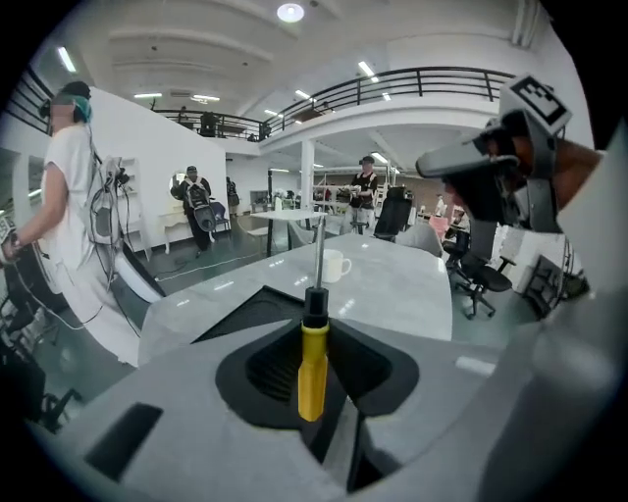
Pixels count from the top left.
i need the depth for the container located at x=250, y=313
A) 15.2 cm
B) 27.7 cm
B
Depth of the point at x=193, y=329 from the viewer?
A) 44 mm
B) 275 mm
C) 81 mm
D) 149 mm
B
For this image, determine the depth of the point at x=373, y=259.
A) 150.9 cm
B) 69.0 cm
B
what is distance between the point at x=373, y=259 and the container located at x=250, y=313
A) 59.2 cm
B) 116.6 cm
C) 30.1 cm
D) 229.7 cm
A
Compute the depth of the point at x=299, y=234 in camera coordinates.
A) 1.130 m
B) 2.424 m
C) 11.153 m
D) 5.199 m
A
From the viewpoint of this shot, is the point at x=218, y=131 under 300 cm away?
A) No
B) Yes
A
